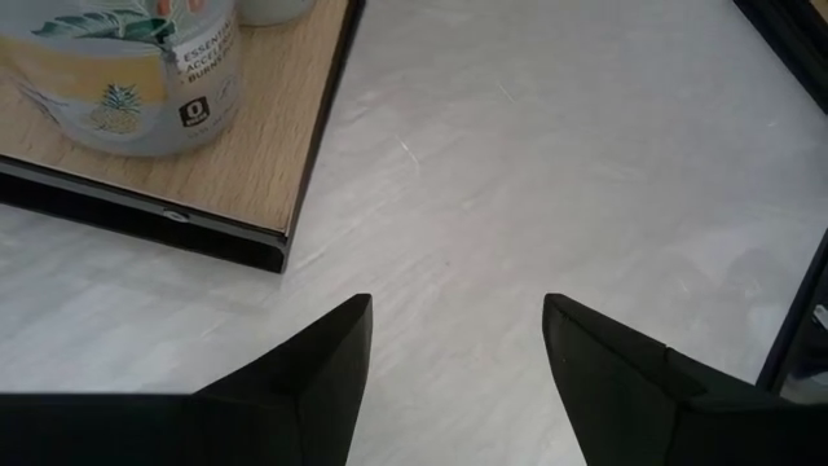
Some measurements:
**What vertical jog, in the tool frame, puts the fingertips in line with the can at pixel <124, 65> in centimeters?**
5.9 centimetres up

**Side of the can at pixel <124, 65> with respect to the end effector: left or right?**
left

